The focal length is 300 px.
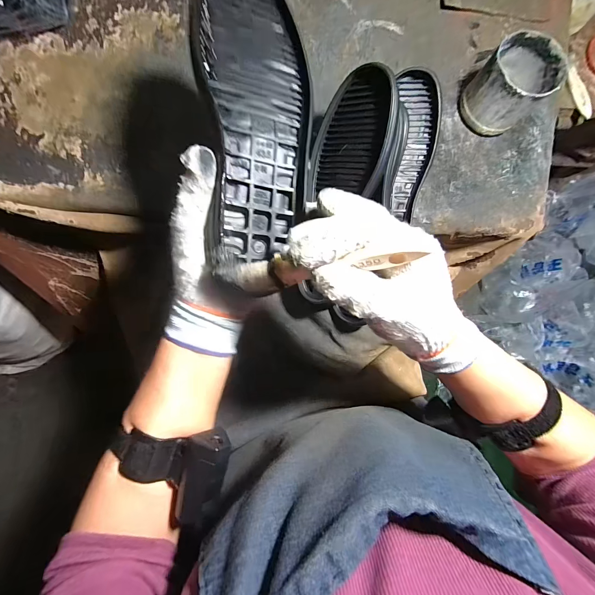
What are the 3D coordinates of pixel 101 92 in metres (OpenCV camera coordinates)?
(-0.285, -0.298, 0.434)

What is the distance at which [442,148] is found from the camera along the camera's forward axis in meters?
0.454

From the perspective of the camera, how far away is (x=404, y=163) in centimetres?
43.1

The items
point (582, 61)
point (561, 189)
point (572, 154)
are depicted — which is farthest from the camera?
point (561, 189)

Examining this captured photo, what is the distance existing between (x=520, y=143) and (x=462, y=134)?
0.304ft

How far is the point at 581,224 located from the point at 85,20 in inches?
49.94

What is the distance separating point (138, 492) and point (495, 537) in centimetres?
25.7

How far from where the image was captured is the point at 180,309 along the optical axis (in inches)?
10.44

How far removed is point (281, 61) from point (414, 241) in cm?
21.8

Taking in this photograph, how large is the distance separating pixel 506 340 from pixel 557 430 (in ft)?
2.554

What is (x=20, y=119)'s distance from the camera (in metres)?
0.423

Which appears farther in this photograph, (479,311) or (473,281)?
(479,311)

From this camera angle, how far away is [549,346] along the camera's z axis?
3.300ft

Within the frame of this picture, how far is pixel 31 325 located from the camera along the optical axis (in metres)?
0.731

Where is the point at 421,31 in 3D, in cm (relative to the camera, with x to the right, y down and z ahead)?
(19.8, -42.6, 47.8)

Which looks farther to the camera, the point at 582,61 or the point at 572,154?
the point at 572,154

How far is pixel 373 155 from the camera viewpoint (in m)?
0.369

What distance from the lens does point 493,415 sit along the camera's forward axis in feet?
0.867

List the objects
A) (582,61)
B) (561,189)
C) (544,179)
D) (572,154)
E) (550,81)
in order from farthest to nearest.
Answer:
(561,189), (572,154), (582,61), (544,179), (550,81)

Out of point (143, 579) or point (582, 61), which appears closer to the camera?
point (143, 579)

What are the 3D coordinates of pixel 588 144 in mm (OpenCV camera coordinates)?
(699, -368, 718)

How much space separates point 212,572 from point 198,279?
20.0 centimetres

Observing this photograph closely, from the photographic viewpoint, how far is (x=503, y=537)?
16.8 centimetres
